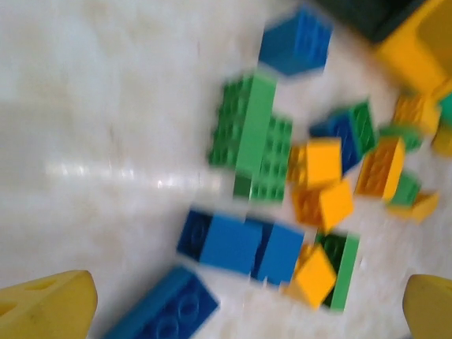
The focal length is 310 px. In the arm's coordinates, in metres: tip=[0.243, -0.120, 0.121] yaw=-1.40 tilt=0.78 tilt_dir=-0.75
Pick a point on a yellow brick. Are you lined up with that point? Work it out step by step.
Yellow brick: at (382, 164)
Where the gripper would land, going straight down: (131, 231)
Error right in the picture ≈ 0.235 m
Error up in the picture ≈ 0.044 m
Picture right, in the arm's axes = (cos(yaw), sin(yaw)) = (cos(-1.40), sin(-1.40)) = (0.170, -0.985)
Picture up, in the arm's axes = (-sin(yaw), cos(yaw)) = (0.985, 0.170)
Move = error right × picture right + error up × picture up = 0.235 × (0.170, -0.985) + 0.044 × (0.985, 0.170) = (0.083, -0.224) m
New position = tip + move = (0.243, -0.120) + (0.083, -0.224) = (0.326, -0.344) m
Distance to move = √(0.083² + (-0.224)²) = 0.239 m
Lined up (within 0.02 m)? 0.239 ≥ 0.02, so no
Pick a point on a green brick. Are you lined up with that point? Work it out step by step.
Green brick: at (244, 113)
Where the gripper would land, going straight down: (131, 231)
Error right in the picture ≈ 0.058 m
Error up in the picture ≈ 0.071 m
Picture right, in the arm's axes = (cos(yaw), sin(yaw)) = (cos(-1.40), sin(-1.40)) = (0.170, -0.985)
Picture up, in the arm's axes = (-sin(yaw), cos(yaw)) = (0.985, 0.170)
Move = error right × picture right + error up × picture up = 0.058 × (0.170, -0.985) + 0.071 × (0.985, 0.170) = (0.080, -0.045) m
New position = tip + move = (0.243, -0.120) + (0.080, -0.045) = (0.323, -0.165) m
Distance to move = √(0.080² + (-0.045)²) = 0.092 m
Lined up (within 0.02 m)? 0.092 ≥ 0.02, so no
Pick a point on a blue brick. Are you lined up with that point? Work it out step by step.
Blue brick: at (281, 241)
Where the gripper would land, going straight down: (131, 231)
Error right in the picture ≈ 0.089 m
Error up in the picture ≈ -0.012 m
Picture right, in the arm's axes = (cos(yaw), sin(yaw)) = (cos(-1.40), sin(-1.40)) = (0.170, -0.985)
Picture up, in the arm's axes = (-sin(yaw), cos(yaw)) = (0.985, 0.170)
Move = error right × picture right + error up × picture up = 0.089 × (0.170, -0.985) + (-0.012) × (0.985, 0.170) = (0.003, -0.090) m
New position = tip + move = (0.243, -0.120) + (0.003, -0.090) = (0.246, -0.210) m
Distance to move = √(0.003² + (-0.090)²) = 0.090 m
Lined up (within 0.02 m)? 0.090 ≥ 0.02, so no
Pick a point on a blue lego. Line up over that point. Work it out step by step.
Blue lego: at (295, 44)
Where the gripper would land, going straight down: (131, 231)
Error right in the picture ≈ 0.093 m
Error up in the picture ≈ 0.119 m
Picture right, in the arm's axes = (cos(yaw), sin(yaw)) = (cos(-1.40), sin(-1.40)) = (0.170, -0.985)
Picture up, in the arm's axes = (-sin(yaw), cos(yaw)) = (0.985, 0.170)
Move = error right × picture right + error up × picture up = 0.093 × (0.170, -0.985) + 0.119 × (0.985, 0.170) = (0.133, -0.071) m
New position = tip + move = (0.243, -0.120) + (0.133, -0.071) = (0.376, -0.191) m
Distance to move = √(0.133² + (-0.071)²) = 0.151 m
Already lined up (within 0.02 m)? 0.151 ≥ 0.02, so no
